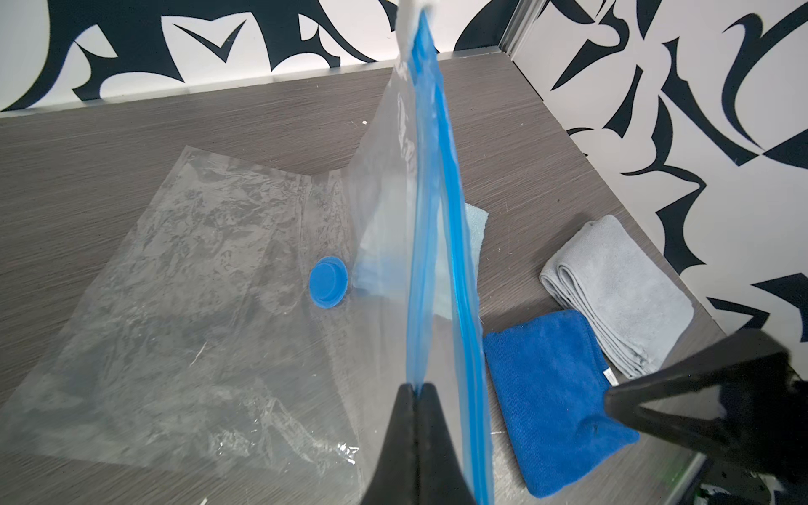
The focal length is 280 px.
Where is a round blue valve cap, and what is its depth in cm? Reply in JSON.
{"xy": [329, 272], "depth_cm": 31.0}
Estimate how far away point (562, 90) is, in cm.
61.3
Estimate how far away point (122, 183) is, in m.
0.33
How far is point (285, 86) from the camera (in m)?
0.45
